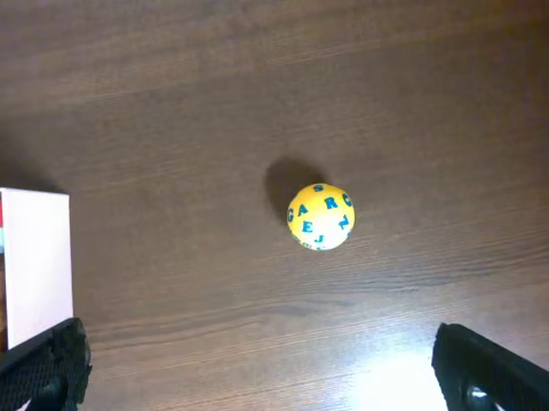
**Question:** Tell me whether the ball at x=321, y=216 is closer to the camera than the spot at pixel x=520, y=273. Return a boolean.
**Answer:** True

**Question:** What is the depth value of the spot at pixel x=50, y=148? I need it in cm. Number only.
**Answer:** 39.4

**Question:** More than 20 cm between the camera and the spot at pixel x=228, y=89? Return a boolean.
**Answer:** True

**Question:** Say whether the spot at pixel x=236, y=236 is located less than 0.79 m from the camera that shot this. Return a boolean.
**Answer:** True

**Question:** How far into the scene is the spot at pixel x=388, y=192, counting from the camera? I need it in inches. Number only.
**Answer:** 16.3

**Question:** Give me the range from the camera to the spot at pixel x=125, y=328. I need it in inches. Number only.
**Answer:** 15.4

